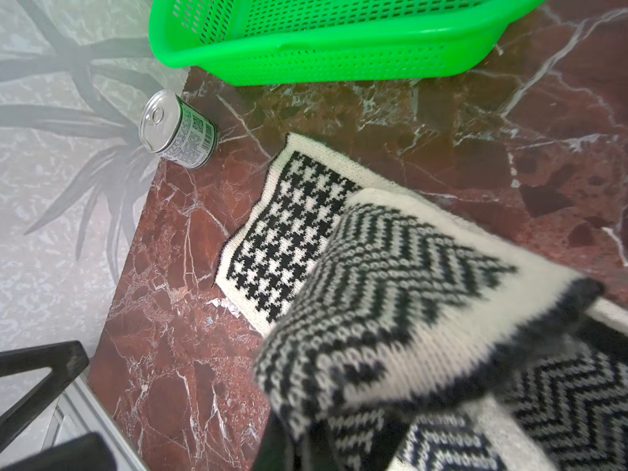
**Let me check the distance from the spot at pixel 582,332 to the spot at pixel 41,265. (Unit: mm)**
591 mm.

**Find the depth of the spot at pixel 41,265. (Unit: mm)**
347 mm.

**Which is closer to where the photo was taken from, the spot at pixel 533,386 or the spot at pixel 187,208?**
The spot at pixel 533,386.

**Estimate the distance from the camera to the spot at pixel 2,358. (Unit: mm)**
114 mm.

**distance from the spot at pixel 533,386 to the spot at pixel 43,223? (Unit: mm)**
558 mm.

